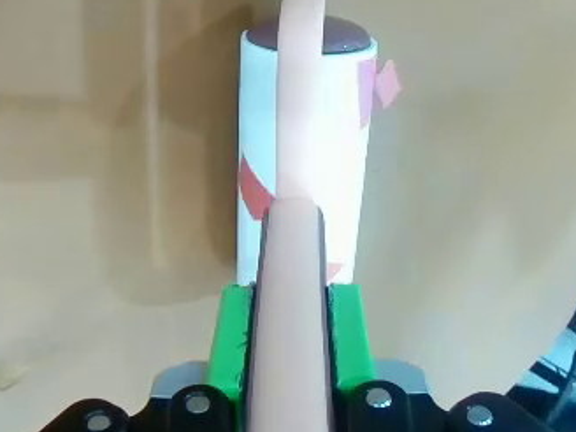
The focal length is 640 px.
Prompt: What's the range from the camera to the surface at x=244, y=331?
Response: around 13.5 centimetres

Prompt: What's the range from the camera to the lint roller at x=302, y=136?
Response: around 15.5 centimetres

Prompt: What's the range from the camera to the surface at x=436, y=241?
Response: around 36.4 centimetres

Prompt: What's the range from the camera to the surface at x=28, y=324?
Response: around 19.4 centimetres

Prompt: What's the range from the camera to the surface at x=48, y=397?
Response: around 21.2 centimetres

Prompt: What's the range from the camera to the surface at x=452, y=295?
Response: around 41.5 centimetres

